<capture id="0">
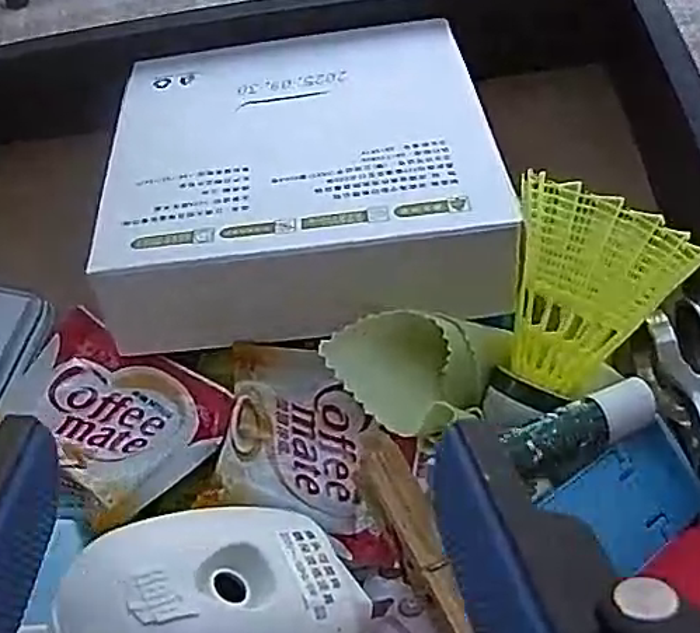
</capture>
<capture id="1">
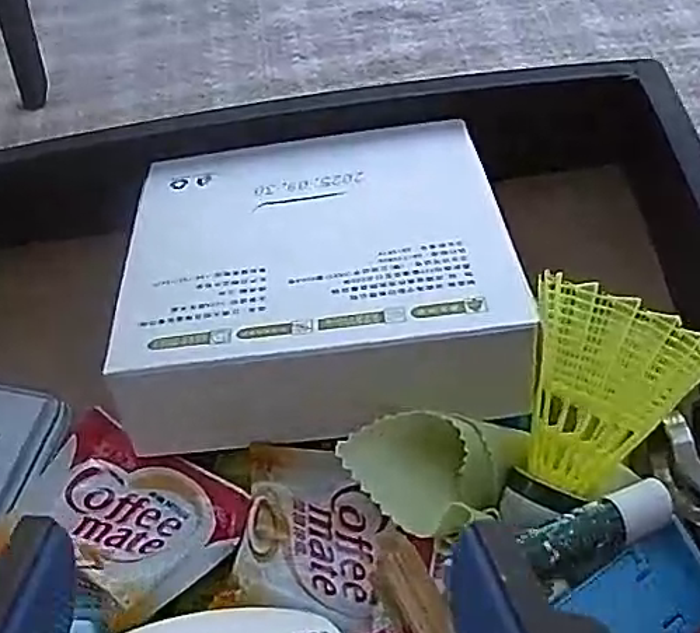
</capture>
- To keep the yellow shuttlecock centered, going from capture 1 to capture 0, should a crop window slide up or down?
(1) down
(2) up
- (2)
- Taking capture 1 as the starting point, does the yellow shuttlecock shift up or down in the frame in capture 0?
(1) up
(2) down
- (1)
